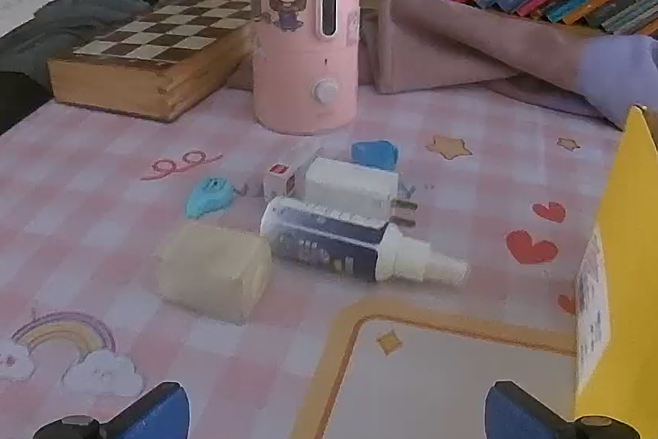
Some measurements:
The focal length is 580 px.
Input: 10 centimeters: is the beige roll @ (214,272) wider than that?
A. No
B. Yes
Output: A
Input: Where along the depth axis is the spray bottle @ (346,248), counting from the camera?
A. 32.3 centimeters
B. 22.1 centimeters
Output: A
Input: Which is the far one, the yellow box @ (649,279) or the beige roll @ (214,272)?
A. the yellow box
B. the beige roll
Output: B
